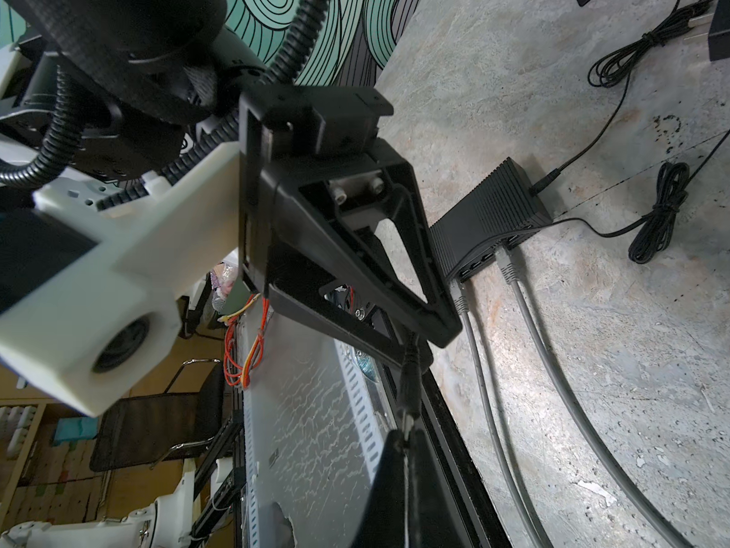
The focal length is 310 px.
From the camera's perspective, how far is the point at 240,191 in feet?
0.437

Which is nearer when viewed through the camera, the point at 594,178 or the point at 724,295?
the point at 724,295

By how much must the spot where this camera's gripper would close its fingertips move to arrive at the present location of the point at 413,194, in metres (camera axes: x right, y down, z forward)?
(0.011, -0.083, 0.044)

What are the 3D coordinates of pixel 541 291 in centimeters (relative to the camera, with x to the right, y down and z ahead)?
(15.4, 1.4, 24.9)

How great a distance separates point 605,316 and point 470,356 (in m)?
0.123

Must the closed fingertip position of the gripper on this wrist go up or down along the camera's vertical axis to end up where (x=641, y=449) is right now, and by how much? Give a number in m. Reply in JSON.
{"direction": "down", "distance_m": 0.057}

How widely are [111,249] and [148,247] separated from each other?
10mm

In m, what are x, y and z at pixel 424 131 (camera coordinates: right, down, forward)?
(0.088, -0.188, 0.424)

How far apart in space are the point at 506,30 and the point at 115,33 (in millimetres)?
380

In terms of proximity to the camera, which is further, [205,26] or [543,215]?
[543,215]

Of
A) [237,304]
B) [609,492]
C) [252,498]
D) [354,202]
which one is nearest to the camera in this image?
[354,202]

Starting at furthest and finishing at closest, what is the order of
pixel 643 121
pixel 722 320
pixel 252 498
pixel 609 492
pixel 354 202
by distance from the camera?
pixel 252 498 > pixel 643 121 > pixel 609 492 > pixel 722 320 > pixel 354 202

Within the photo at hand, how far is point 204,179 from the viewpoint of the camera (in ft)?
0.394

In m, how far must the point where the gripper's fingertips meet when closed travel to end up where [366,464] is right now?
0.330

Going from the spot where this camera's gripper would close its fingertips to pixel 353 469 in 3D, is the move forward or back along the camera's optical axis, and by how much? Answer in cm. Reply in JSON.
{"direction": "back", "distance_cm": 1.8}

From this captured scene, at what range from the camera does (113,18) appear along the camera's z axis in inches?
4.88

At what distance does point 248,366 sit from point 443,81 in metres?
0.651

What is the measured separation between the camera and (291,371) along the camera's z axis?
59.2 centimetres

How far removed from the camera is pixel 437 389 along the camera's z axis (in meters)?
0.321

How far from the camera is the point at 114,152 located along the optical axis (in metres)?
0.180

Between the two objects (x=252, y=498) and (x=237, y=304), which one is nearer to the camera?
(x=252, y=498)

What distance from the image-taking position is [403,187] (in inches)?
5.35

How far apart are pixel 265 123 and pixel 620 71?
286 mm

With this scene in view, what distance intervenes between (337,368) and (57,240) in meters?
0.405

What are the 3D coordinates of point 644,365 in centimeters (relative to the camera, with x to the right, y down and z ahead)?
(18.7, 5.7, 18.3)

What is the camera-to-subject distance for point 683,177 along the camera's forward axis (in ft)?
0.596

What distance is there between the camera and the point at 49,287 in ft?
0.287
